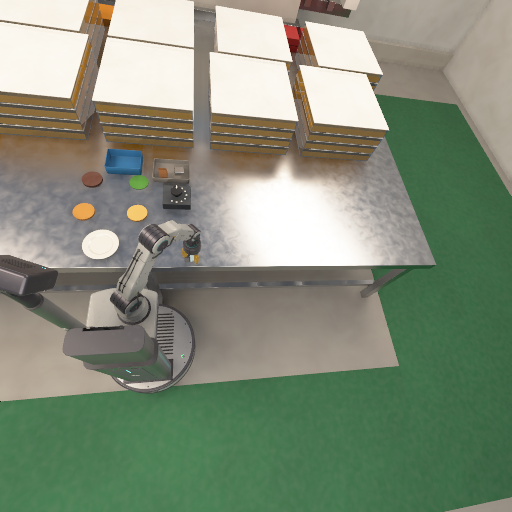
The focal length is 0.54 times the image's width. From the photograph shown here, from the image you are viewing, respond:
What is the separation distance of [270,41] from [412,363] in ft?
9.303

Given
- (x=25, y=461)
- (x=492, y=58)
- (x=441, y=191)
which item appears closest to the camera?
(x=25, y=461)

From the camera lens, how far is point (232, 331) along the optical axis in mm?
2279

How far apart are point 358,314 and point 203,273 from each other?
140.7 cm

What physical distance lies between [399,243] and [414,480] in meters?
1.686

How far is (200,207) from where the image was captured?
1767 millimetres

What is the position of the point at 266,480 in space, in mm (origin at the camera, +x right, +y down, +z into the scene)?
(69, 1468, 1882)

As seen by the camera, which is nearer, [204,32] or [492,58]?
[204,32]

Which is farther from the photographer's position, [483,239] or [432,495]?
[483,239]

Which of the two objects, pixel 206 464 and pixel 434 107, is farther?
pixel 434 107

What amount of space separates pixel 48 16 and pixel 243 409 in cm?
292.2

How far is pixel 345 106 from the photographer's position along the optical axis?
201.1 centimetres

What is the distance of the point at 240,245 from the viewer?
1.698m

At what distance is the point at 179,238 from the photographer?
1.203 m

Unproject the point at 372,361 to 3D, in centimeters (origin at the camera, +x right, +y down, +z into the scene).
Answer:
(96.3, 87.2, 237.8)

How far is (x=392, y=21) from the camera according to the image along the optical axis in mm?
4203

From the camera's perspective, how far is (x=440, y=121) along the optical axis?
4165 millimetres

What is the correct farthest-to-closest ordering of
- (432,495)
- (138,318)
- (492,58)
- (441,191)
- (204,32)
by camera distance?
(492,58), (441,191), (204,32), (432,495), (138,318)

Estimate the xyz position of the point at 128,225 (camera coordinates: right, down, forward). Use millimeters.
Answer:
(-719, -172, 1624)

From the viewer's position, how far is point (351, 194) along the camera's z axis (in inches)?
80.76

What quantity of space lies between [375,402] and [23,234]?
101.47 inches

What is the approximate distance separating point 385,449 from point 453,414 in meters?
0.683

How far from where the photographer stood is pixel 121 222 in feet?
5.328
